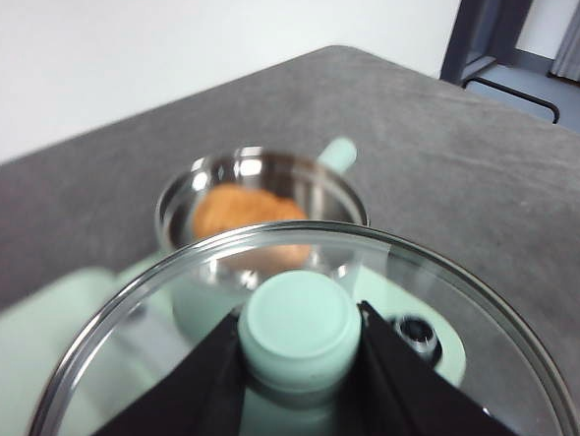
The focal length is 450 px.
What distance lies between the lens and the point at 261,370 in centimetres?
10.4

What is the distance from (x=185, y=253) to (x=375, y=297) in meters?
0.083

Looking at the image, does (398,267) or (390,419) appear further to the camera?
(398,267)

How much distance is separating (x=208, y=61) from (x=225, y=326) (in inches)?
27.88

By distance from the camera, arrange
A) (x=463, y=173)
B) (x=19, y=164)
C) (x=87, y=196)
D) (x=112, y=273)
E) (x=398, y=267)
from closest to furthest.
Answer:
1. (x=398, y=267)
2. (x=112, y=273)
3. (x=87, y=196)
4. (x=19, y=164)
5. (x=463, y=173)

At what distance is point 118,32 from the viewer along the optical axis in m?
0.609

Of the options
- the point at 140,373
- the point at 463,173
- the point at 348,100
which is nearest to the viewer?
the point at 140,373

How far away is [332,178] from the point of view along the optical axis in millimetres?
384

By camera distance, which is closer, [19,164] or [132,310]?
[132,310]

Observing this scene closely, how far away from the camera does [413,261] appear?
185 mm

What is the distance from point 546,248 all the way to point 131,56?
60.3 cm

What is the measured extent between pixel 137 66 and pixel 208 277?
1.838 feet

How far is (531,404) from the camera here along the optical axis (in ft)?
0.465

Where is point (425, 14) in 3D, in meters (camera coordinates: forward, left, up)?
(1.215, -0.370, 0.559)

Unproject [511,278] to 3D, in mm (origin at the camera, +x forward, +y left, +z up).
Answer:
(490, -244, -66)

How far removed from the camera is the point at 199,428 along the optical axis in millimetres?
76

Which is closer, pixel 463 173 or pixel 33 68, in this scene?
pixel 33 68

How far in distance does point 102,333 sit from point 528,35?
3517mm

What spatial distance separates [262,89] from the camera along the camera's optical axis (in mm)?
787

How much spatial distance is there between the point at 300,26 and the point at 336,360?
86.5cm

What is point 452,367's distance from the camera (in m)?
0.340

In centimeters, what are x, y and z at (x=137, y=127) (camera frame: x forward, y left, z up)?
(66.1, 22.4, 13.3)

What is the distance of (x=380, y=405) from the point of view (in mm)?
85
